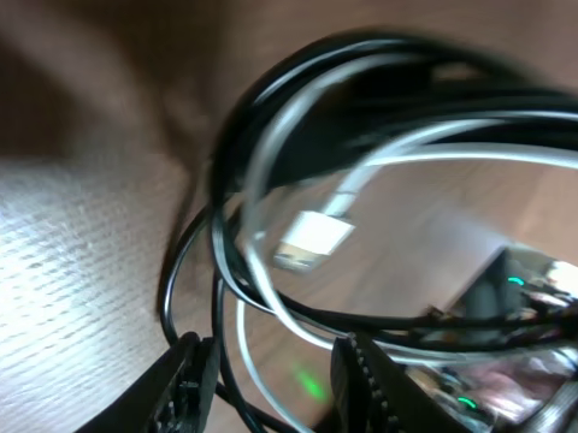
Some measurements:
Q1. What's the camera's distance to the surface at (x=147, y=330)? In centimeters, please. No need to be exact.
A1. Looks like 15 cm.

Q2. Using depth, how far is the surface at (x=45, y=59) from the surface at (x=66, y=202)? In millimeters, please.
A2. Just about 36 mm.

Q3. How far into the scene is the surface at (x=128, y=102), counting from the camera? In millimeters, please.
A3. 101 mm, roughly.

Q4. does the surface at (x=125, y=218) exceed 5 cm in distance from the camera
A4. Yes

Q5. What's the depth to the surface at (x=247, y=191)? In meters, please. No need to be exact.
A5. Looks like 0.09 m.

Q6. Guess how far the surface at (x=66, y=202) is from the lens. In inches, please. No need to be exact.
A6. The depth is 4 in.

